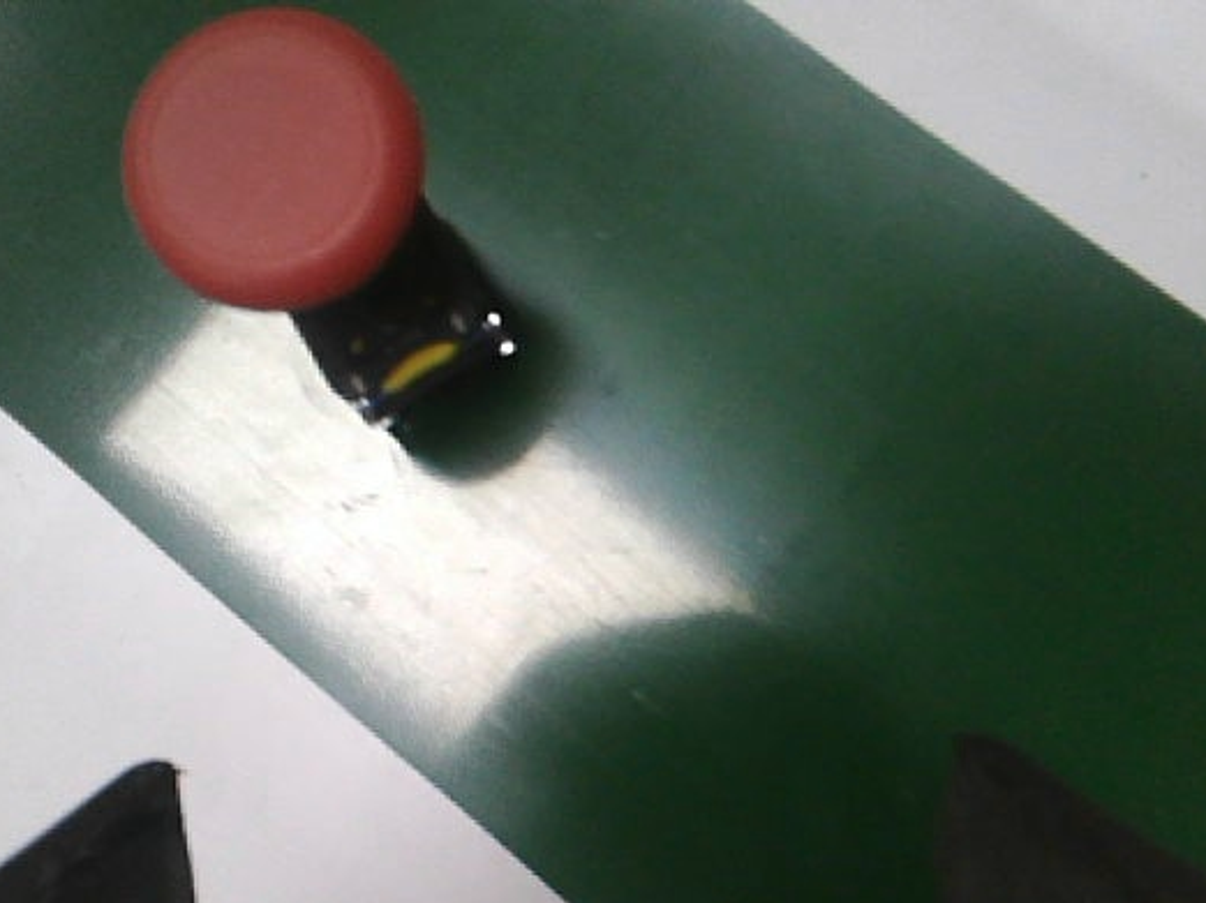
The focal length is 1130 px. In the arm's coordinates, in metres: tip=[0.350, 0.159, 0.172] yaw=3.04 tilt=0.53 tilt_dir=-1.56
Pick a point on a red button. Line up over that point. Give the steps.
Red button: pixel (273, 148)
Spot straight below the gripper: (616, 787)
Offset right in the picture ≈ -0.033 m
Offset up in the picture ≈ 0.076 m
Picture right, in the arm's axes = (cos(yaw), sin(yaw)) = (cos(3.04), sin(3.04)) = (-0.995, 0.101)
Picture up, in the arm's axes = (-sin(yaw), cos(yaw)) = (-0.101, -0.995)
Move = offset right × picture right + offset up × picture up = -0.033 × (-0.995, 0.101) + 0.076 × (-0.101, -0.995) = (0.025, -0.079) m
Goal = tip + move = (0.350, 0.159) + (0.025, -0.079) = (0.375, 0.080) m
Distance to move = √(0.025² + (-0.079)²) = 0.083 m
Lined up to begin with (within 0.02 m)? 0.083 ≥ 0.02, so no
